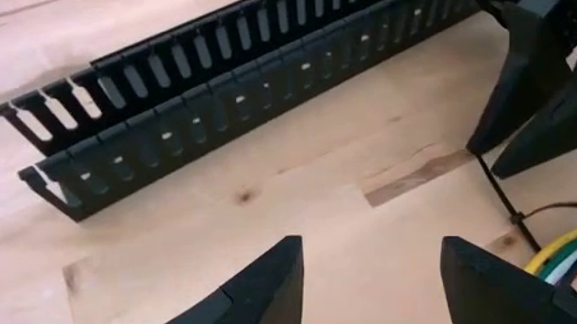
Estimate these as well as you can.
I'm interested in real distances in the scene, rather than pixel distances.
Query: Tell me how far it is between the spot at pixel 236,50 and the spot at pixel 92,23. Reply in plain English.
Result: The segment joining the spot at pixel 236,50 and the spot at pixel 92,23 has a length of 5.2 inches.
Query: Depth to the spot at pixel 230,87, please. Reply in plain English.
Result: The range from the camera to the spot at pixel 230,87 is 8.7 inches.
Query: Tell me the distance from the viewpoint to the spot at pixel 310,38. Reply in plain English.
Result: The spot at pixel 310,38 has a depth from the camera of 9.1 inches.
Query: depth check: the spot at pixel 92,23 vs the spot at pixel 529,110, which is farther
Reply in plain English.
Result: When the spot at pixel 92,23 and the spot at pixel 529,110 are compared by camera distance, the farther is the spot at pixel 92,23.
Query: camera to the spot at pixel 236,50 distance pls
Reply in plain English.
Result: The camera sees the spot at pixel 236,50 at a depth of 10.0 inches.
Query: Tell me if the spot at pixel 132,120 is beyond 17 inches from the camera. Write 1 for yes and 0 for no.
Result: 0
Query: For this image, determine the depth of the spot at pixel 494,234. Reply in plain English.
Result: From the lens, the spot at pixel 494,234 is about 8.2 inches away.
